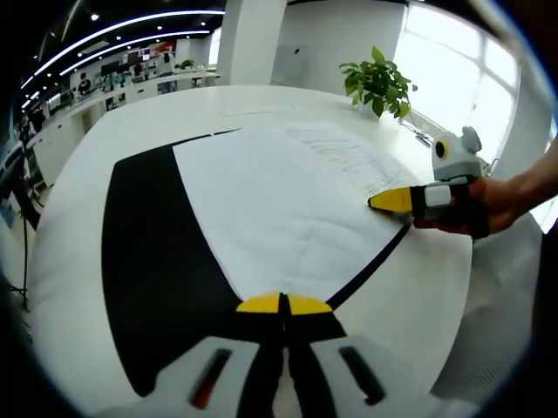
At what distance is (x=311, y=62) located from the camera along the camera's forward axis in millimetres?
2295

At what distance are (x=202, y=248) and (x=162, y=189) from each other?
100 millimetres

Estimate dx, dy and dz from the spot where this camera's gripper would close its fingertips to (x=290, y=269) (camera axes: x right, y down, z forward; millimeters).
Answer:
(4, -12, 22)

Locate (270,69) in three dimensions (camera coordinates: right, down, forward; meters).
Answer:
(-0.171, -2.280, 2.355)

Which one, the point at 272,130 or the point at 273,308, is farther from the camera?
the point at 272,130

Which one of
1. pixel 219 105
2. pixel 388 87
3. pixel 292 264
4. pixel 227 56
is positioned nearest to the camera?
pixel 292 264

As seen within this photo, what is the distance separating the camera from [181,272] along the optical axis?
121 millimetres

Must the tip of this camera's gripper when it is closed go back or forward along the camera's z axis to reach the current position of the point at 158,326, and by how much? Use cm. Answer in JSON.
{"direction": "back", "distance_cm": 2.9}

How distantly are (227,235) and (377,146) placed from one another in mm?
433

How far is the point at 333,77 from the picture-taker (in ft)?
7.211

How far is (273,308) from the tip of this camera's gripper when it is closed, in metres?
0.035

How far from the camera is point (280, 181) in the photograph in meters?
0.213

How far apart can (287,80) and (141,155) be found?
3490 millimetres

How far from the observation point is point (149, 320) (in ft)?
0.287

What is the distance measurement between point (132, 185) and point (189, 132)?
0.547ft

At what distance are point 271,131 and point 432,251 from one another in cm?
32.6

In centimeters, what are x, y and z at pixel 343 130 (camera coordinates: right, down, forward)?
(15.8, -20.2, 42.0)

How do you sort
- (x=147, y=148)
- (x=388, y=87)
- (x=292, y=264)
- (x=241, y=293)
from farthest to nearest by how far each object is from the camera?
1. (x=388, y=87)
2. (x=147, y=148)
3. (x=292, y=264)
4. (x=241, y=293)

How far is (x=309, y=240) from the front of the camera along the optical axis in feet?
0.520

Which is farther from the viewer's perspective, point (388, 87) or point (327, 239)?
point (388, 87)

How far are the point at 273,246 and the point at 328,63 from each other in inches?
122.88

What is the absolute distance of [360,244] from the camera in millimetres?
162

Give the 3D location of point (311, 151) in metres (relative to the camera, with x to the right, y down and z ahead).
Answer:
(0.048, -0.090, 0.278)

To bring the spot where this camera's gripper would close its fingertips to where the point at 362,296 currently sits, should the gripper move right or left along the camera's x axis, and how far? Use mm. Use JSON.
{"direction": "right", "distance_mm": 64}

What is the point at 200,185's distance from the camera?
0.194 meters

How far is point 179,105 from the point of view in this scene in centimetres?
45.2

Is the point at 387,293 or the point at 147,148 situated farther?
the point at 147,148
